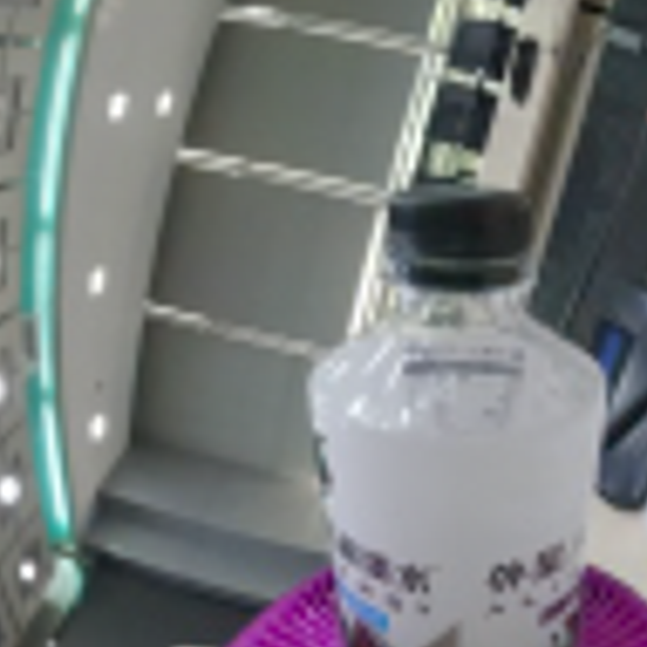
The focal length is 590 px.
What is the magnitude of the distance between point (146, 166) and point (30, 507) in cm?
272.8

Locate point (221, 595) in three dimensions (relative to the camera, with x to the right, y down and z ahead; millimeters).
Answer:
(-915, 2145, 4398)

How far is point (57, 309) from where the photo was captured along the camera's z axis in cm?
374.0

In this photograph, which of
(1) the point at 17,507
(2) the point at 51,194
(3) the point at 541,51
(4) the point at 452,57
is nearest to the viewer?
(3) the point at 541,51

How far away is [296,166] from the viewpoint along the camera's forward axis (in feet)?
16.537

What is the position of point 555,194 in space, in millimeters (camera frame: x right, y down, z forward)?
(593, -346, 1449)

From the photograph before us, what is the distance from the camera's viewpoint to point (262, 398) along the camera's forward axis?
17.731 ft

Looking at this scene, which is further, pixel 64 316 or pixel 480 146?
pixel 480 146

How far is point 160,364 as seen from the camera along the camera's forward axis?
5.514 m

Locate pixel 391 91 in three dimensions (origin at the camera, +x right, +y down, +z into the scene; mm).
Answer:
(509, -1976, 4802)

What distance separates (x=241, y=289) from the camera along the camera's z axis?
5288 mm

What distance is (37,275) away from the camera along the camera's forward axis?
11.166 feet

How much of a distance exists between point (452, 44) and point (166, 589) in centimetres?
504.5

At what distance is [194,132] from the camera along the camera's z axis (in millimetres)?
5128

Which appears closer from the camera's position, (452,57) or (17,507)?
(17,507)

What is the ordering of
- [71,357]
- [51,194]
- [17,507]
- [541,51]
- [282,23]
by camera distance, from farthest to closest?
[282,23] > [71,357] > [17,507] > [51,194] > [541,51]

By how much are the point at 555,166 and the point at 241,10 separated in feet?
14.496

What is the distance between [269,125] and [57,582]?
4269 mm

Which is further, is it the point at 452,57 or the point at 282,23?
the point at 282,23

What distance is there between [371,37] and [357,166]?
3.799 feet

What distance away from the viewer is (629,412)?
1.466 feet

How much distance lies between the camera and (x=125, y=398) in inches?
212.10

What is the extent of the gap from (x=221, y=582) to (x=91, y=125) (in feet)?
11.317
